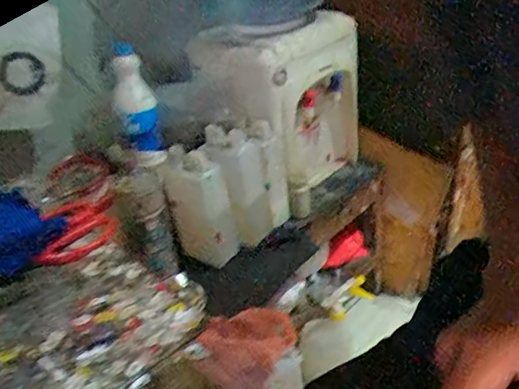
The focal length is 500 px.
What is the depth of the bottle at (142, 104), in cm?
86.7
